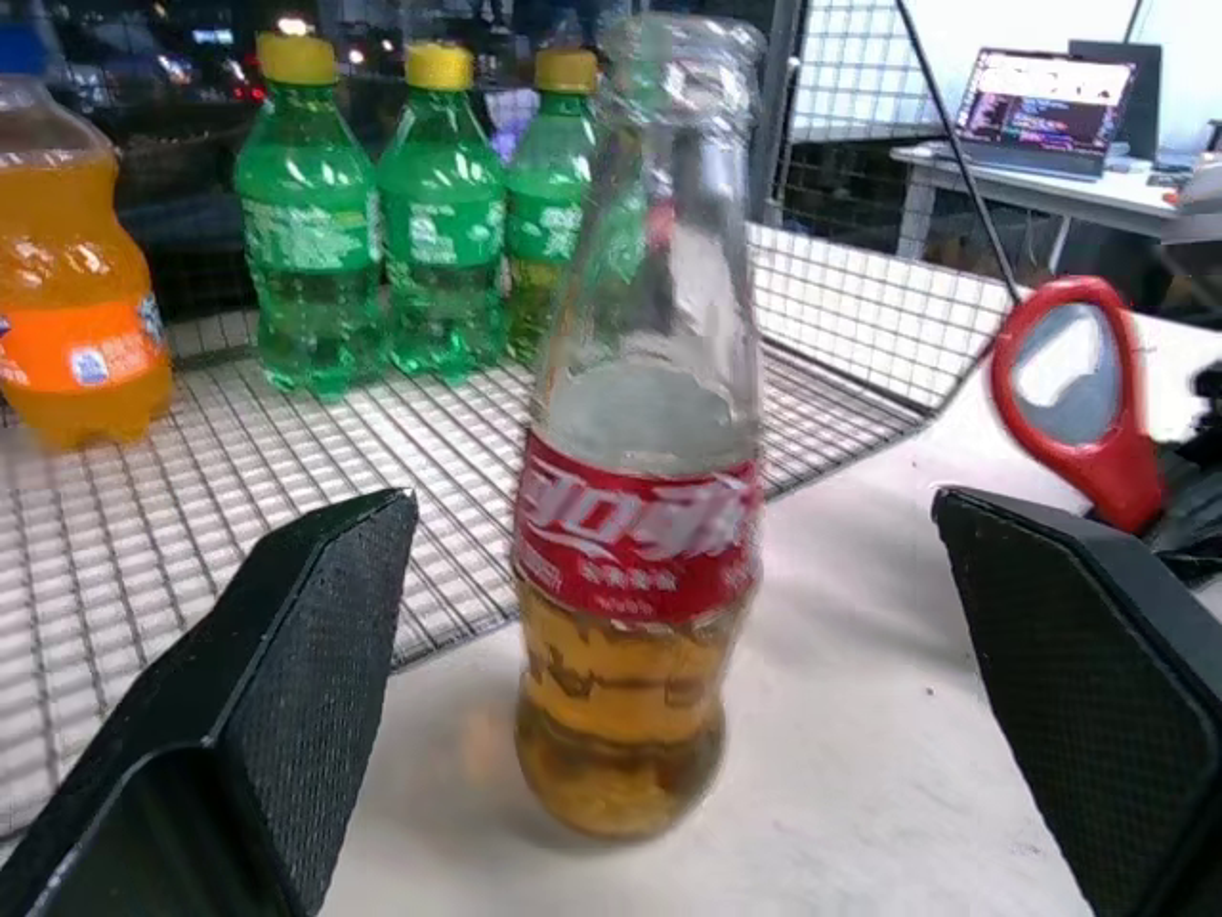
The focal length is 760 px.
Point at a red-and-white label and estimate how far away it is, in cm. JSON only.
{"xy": [617, 545], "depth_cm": 14.7}
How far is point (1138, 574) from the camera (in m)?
0.071
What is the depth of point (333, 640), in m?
0.074
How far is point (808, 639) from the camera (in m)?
0.252
